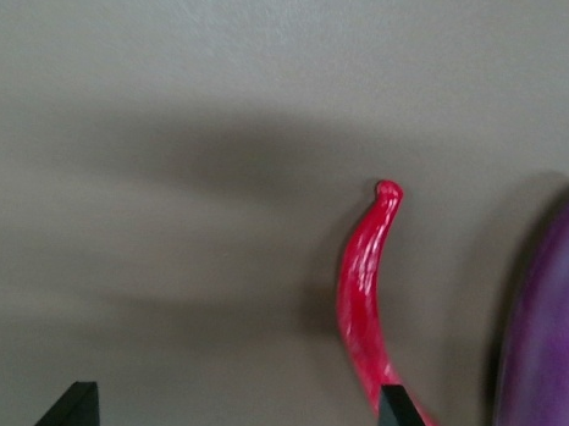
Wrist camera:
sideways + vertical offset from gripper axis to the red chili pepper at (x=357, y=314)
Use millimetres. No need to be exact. right: 53 millimetres / up: 8 millimetres
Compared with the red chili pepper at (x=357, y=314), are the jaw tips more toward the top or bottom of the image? bottom
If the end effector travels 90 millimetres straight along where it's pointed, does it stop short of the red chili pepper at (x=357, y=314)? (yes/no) no
